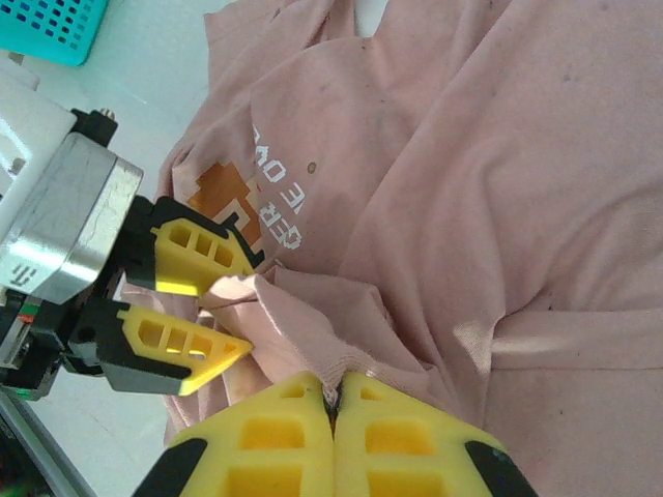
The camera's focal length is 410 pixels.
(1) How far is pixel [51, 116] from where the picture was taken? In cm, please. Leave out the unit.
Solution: 12.1
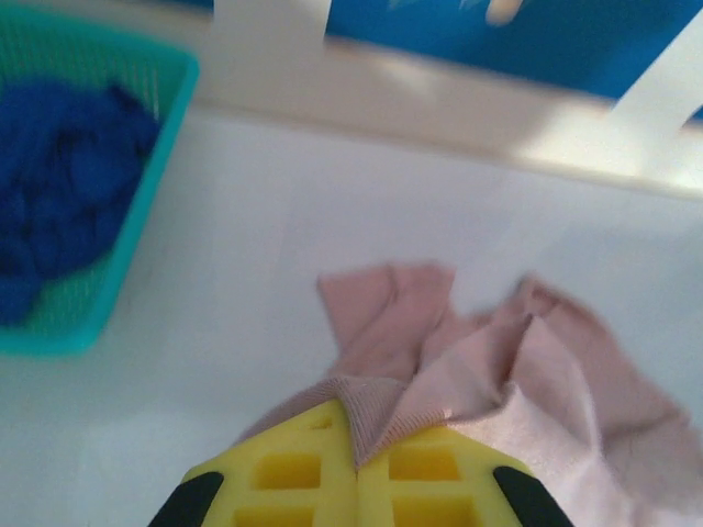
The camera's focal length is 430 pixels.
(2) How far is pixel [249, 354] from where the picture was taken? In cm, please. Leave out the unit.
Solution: 40.7
